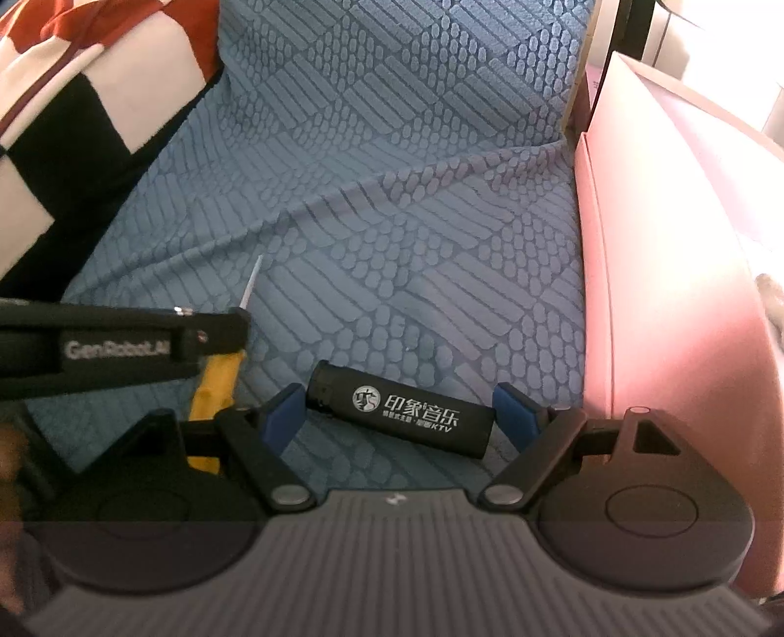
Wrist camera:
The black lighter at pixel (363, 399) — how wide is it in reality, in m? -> 0.020
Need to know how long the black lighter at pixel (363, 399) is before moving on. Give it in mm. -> 73
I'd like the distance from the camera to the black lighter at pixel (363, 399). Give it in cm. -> 13.6
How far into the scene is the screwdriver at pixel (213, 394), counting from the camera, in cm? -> 15.5
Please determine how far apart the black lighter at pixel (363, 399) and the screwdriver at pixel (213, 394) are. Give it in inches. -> 3.1
